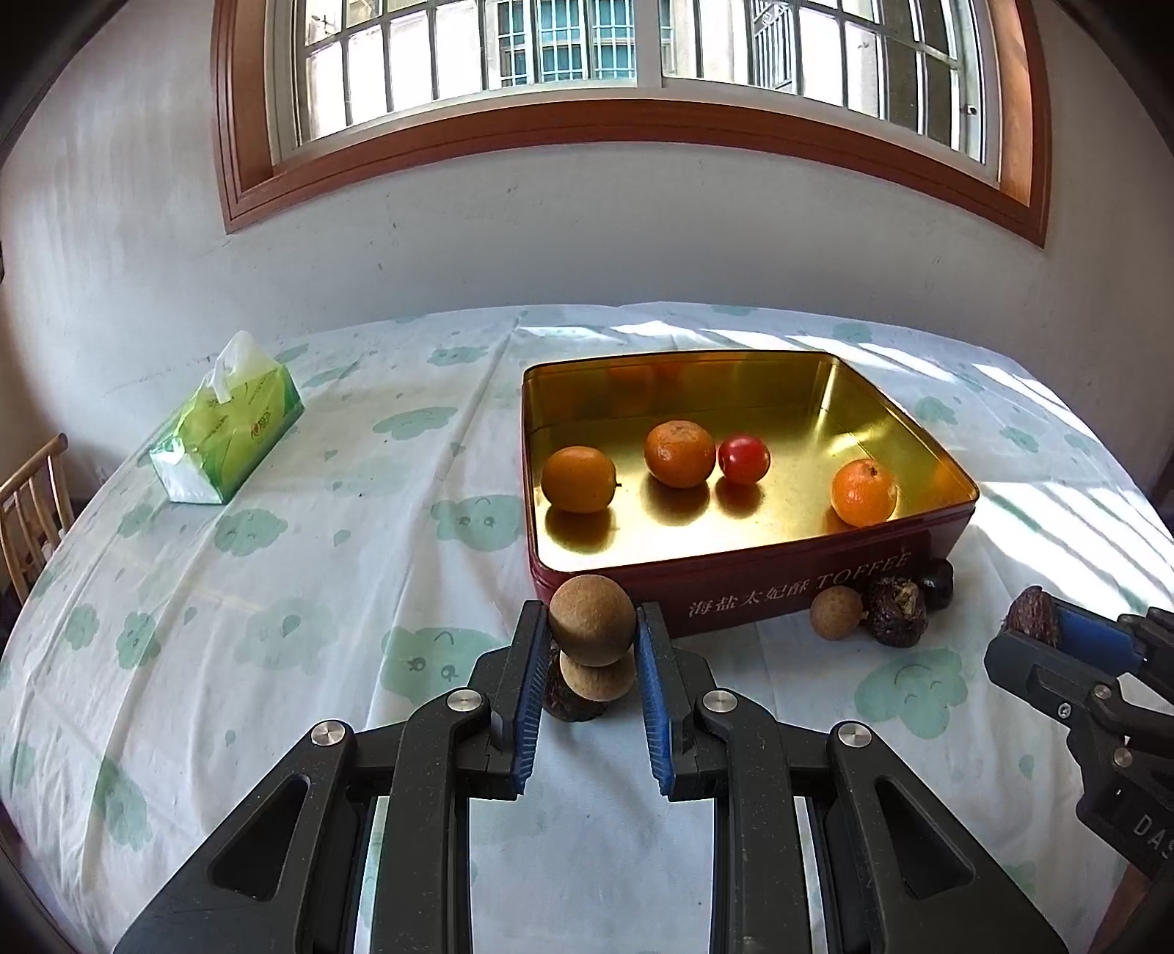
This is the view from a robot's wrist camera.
Keeping the smaller orange fruit at (862, 485) where it is, which way must the brown ball at (593, 614) be moved to reach it, right or left?
right
Using the red tomato at (743, 459) as the baseline, is the brown ball at (593, 614) farther from the camera or closer to it?
closer
With the green tissue pack at (213, 442) as the goal, is the required motion of the smaller orange fruit at (862, 485) to the left or to the right in the image?
left
Is the brown ball at (593, 614) more than 0.012m wide? (Y/N)
Y
With the camera as the reference point, is the brown ball at (593, 614) farther or closer than the smaller orange fruit at (862, 485)?
closer
The brown ball at (593, 614) doesn't move, so does the green tissue pack at (213, 442) have to travel farther from the camera or closer to the camera to get to it?
closer
